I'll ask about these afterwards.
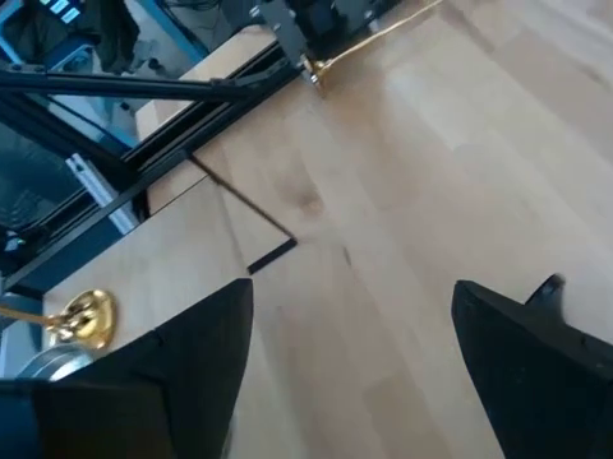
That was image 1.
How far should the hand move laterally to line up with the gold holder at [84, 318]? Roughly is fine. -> Left by 199 millimetres
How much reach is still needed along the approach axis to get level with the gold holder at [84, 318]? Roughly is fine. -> 188 millimetres
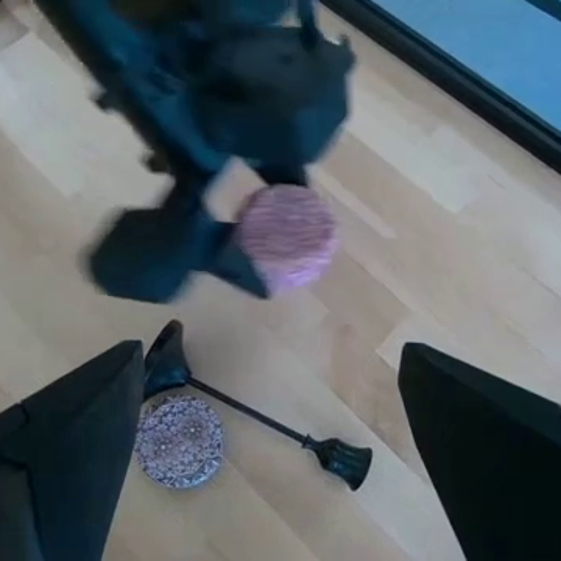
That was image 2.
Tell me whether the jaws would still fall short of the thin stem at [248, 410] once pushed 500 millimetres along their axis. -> No
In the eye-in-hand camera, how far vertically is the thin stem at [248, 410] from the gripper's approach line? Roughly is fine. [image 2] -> Down by 176 millimetres
